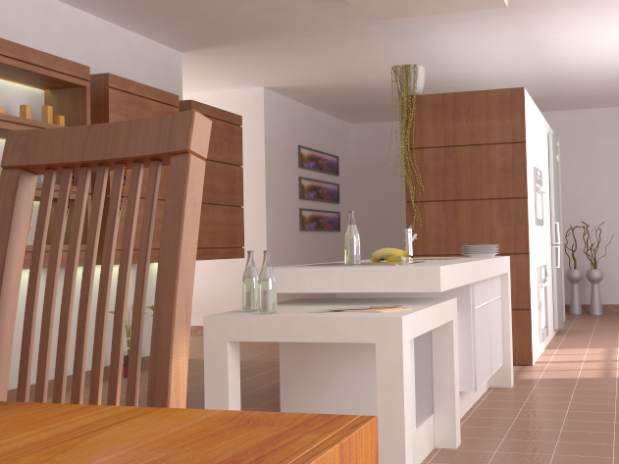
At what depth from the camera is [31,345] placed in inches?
46.3

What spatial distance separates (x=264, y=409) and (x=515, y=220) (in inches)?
97.1

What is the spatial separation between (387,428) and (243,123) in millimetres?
6232

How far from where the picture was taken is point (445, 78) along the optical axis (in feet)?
27.8

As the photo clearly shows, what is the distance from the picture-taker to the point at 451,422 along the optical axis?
375 cm

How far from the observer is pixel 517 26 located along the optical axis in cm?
644

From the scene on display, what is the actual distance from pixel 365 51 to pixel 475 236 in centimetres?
193

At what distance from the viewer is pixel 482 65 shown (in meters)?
7.83

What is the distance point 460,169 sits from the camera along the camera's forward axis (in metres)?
6.34

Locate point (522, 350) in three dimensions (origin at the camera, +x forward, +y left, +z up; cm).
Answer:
(618, -152, -85)

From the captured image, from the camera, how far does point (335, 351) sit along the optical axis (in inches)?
137

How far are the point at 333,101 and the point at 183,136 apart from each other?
8724mm

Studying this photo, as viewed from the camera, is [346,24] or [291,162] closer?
[346,24]

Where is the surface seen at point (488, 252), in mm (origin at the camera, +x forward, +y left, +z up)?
(5156, -1066, -123)

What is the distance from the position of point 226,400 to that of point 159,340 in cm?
214

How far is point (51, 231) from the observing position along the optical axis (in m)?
5.33

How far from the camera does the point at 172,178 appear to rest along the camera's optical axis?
3.55 ft

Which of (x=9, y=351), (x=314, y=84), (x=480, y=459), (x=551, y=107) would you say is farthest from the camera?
(x=551, y=107)

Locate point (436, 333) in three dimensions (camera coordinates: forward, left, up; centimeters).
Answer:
(378, -55, -44)

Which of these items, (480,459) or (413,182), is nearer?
(480,459)

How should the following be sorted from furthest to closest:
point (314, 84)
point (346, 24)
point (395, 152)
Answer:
1. point (395, 152)
2. point (314, 84)
3. point (346, 24)

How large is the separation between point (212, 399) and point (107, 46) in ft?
12.1

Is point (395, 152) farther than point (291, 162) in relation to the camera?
Yes
